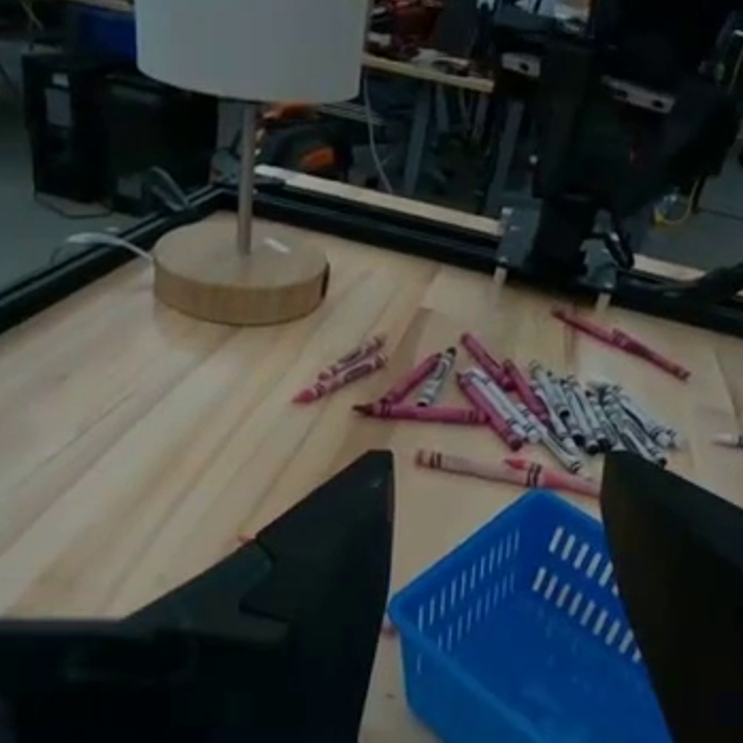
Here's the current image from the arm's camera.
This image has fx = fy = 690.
gripper translation to the blue basket at (524, 671): 24 millimetres to the right, 178 millimetres down, 146 millimetres forward
the pink crayon at (365, 369) left/right of gripper: Left
fingertip approach distance the pink crayon at (365, 369): 374 millimetres
